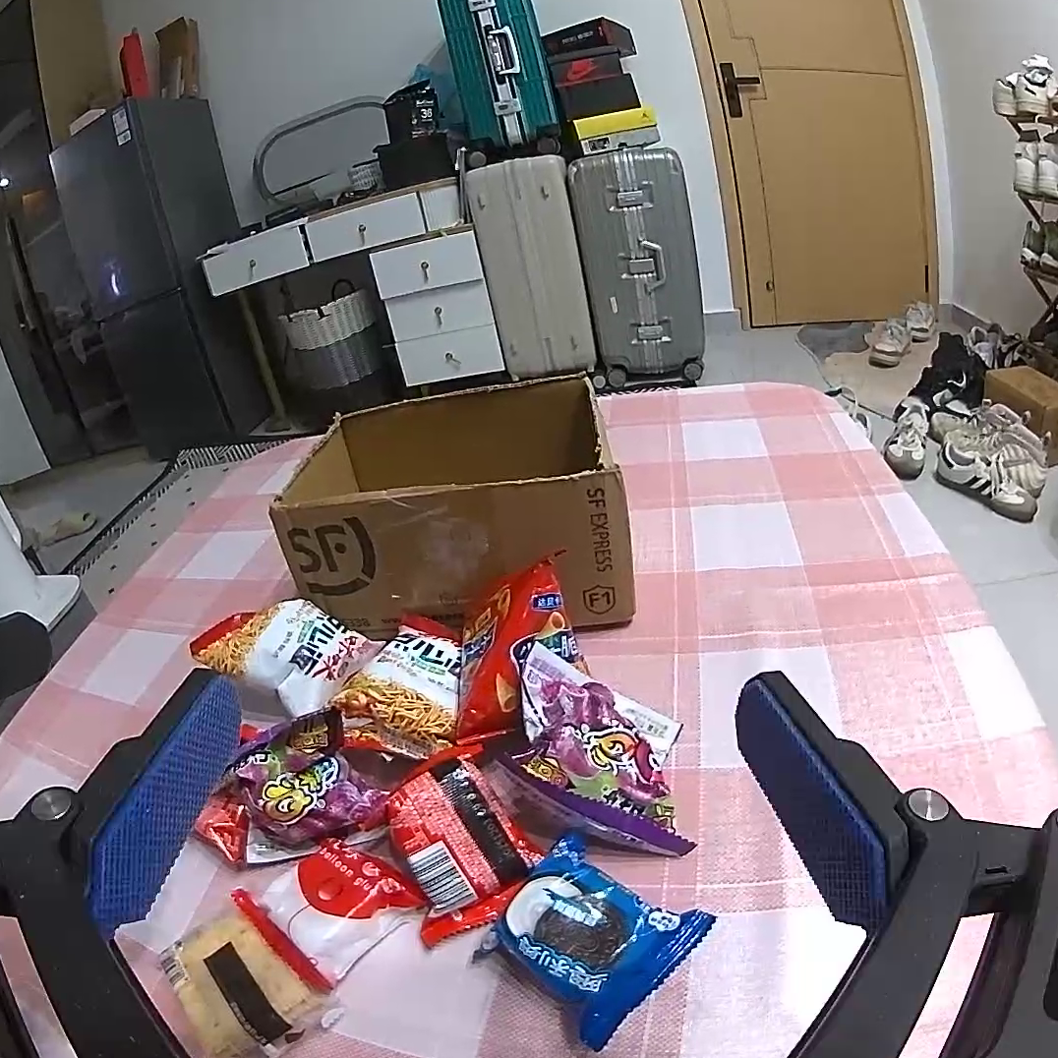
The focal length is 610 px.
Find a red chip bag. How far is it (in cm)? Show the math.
Location: (517, 612)
Edge pixels: (461, 666), (571, 629)
Apparent size = sqrt((571 - 461)^2 + (666 - 629)^2) = 116 px
Physical size: about 5.6 cm
Depth = focal length * physical size / apparent size = 610 * 5.6 / 116 = 29.4 cm
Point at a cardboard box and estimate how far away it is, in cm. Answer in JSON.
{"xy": [413, 505], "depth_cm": 32.1}
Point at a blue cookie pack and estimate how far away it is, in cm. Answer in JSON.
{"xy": [594, 945], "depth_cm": 17.2}
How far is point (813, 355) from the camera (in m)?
2.04
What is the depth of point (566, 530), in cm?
31.9
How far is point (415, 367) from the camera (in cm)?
216.6
